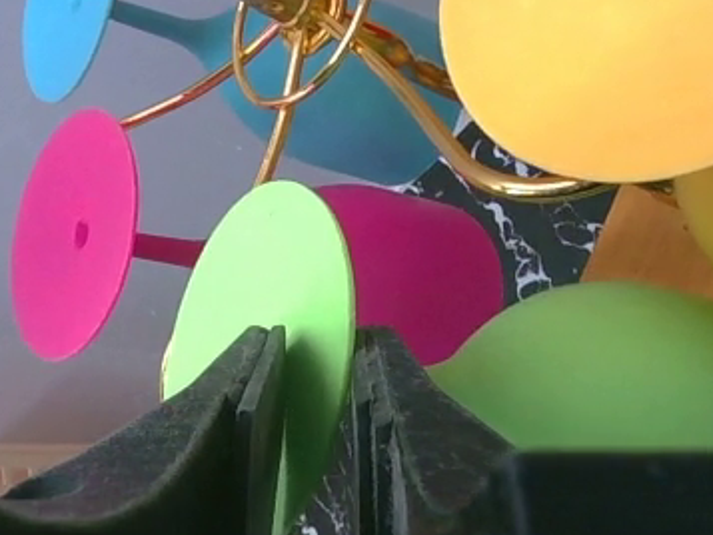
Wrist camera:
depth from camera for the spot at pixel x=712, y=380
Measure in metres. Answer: 0.17 metres
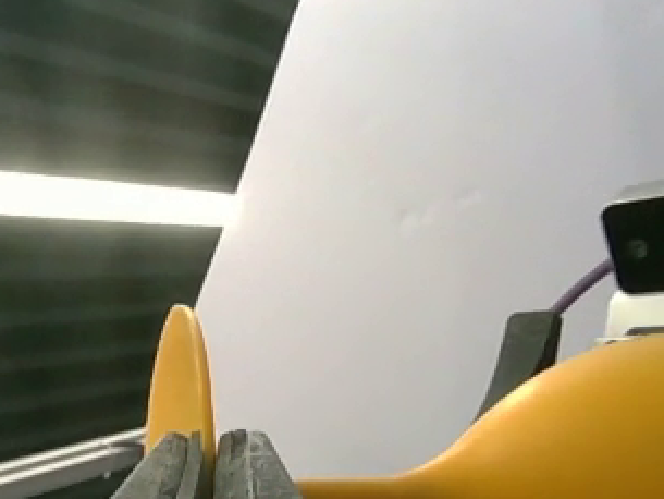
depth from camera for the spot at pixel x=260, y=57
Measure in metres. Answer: 2.77 metres
